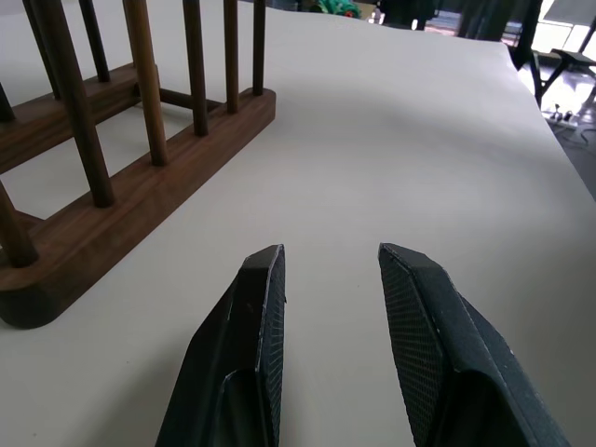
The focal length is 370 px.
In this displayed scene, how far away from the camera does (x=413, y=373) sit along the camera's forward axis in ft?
0.24

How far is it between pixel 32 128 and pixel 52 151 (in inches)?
0.62

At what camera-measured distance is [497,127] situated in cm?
30.9

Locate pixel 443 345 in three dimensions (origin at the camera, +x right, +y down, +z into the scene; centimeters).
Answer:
(2.4, 2.0, 6.0)

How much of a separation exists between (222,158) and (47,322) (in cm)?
12.6

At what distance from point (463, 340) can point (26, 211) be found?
0.19m

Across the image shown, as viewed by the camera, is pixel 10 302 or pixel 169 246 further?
pixel 169 246

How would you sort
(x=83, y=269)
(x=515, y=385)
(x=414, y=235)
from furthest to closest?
(x=414, y=235), (x=83, y=269), (x=515, y=385)

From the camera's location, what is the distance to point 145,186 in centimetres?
17.1

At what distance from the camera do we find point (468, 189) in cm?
22.5

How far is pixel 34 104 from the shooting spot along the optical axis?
0.735 feet

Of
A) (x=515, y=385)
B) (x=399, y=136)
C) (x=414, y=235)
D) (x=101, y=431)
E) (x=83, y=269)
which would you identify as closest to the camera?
(x=515, y=385)

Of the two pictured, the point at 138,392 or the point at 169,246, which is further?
the point at 169,246

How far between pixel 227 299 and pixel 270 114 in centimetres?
22.2

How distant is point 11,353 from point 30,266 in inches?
1.14

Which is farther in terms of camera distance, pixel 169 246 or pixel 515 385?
pixel 169 246

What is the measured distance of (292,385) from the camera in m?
0.11

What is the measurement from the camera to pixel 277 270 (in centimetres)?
8.7

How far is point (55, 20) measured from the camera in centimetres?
11.7

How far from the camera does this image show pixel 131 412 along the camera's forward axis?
0.355ft

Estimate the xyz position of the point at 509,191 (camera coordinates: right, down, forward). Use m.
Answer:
(0.134, -0.021, 0.228)

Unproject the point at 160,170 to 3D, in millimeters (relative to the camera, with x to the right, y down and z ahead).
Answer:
(-68, -26, 182)

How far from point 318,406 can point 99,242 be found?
0.10 metres
